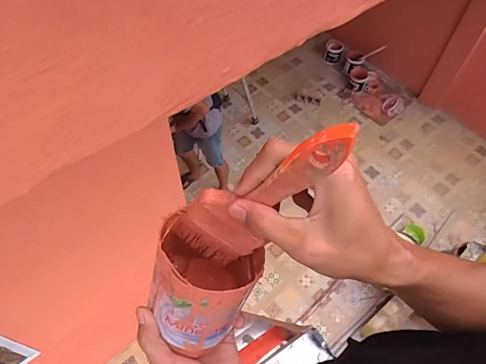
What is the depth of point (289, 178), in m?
0.262
